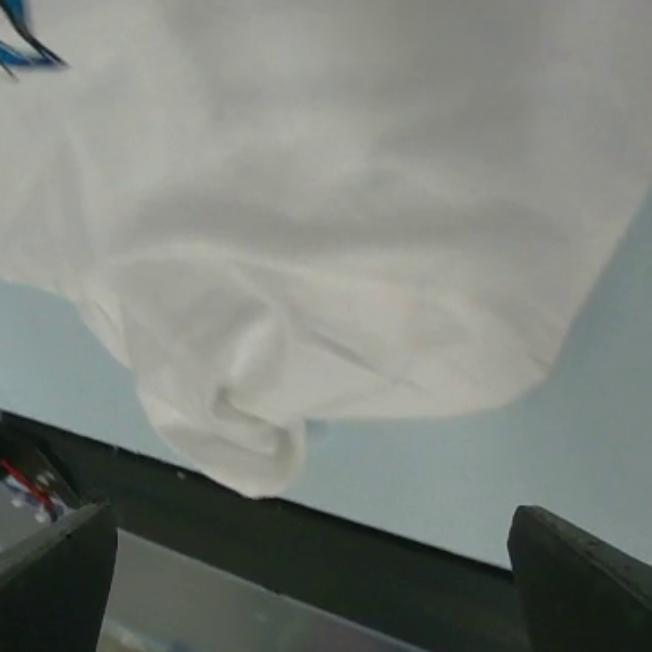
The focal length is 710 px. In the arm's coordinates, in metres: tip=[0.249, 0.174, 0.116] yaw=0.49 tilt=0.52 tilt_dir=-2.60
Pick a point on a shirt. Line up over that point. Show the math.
Shirt: pixel (328, 209)
Going straight down, the gripper lands at: (482, 257)
Gap right in the picture ≈ -0.048 m
Gap up in the picture ≈ 0.001 m
Picture right, in the arm's axes = (cos(yaw), sin(yaw)) = (cos(0.49), sin(0.49)) = (0.882, 0.471)
Picture up, in the arm's axes = (-sin(yaw), cos(yaw)) = (-0.471, 0.882)
Move = gap right * picture right + gap up * picture up = -0.048 * (0.882, 0.471) + 0.001 * (-0.471, 0.882) = (-0.043, -0.022) m
Target = tip + move = (0.249, 0.174) + (-0.043, -0.022) = (0.206, 0.152) m
Distance to move = sqrt((-0.043)^2 + (-0.022)^2) = 0.048 m
Lined up before moving (within 0.02 m)? 0.048 >= 0.02, so no
